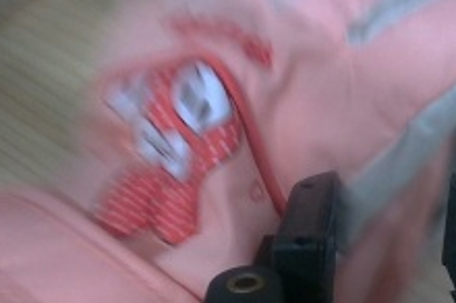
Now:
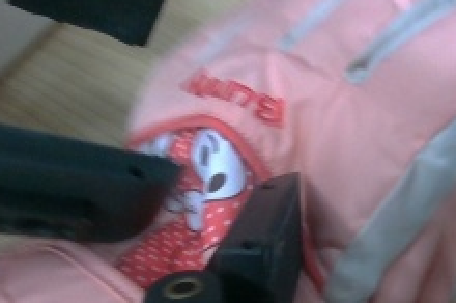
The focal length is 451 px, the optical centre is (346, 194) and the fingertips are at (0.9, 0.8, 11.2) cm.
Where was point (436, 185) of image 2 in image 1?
[421, 151]
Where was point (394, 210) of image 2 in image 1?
[384, 168]
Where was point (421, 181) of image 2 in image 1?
[410, 145]
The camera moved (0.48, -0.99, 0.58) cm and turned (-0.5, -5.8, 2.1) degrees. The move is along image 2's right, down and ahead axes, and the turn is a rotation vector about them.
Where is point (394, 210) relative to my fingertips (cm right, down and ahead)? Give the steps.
Same point in image 1: (384, 168)
Lens distortion: small
With the camera's turn undone = (384, 168) rotated by (0.5, 5.8, -2.1) degrees = (429, 161)
Parallax in y = 161 - 210 = -49 px
Pixels from centre = 161 - 194 = -33 px
Depth = (focal length * move down - pixels from centre * move ahead) / parallax = (451 * (-0.99) - (-33) * 0.58) / (-49) = (-446.49 - (-19.14)) / (-49) = -427.35 / (-49) = 8.7 cm
Right of the camera = (x - centre x) * depth / focal length = (394 - 346) * 8.7 / 451 = 0.9 cm
Down from the camera = (y - centre y) * depth / focal length = (210 - 194) * 8.7 / 451 = 0.3 cm
From the fingertips = (right, down, depth) - fingertips = (0.9, 0.3, 8.7) - (0.9, 0.8, 11.2) = (0.0, -0.5, -2.5) cm
Between the fingers? maybe
